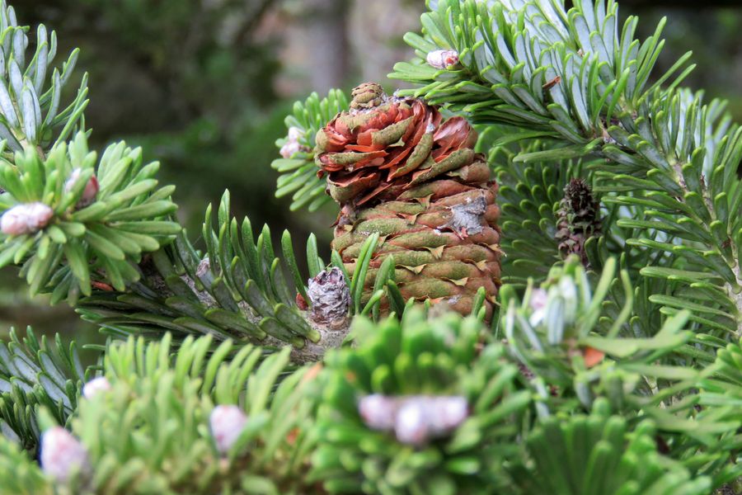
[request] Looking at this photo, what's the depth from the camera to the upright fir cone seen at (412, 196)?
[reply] 0.278 metres.
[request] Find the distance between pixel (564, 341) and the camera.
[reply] 0.202 metres.
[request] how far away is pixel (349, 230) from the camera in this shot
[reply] 0.282 metres.
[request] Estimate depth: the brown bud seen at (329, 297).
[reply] 0.257 metres.
